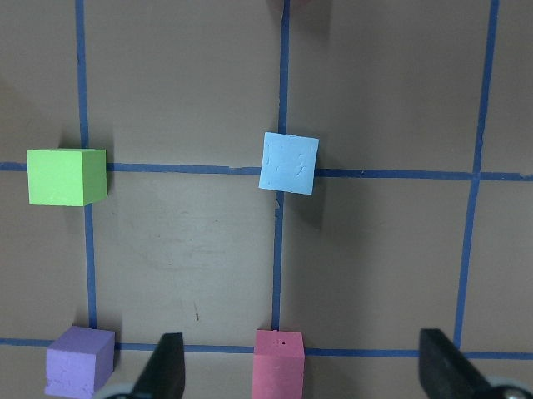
Q1. What distance is the pink cube near (x=278, y=352) from the robot's fingertips?
A1. Approx. 31.9 centimeters

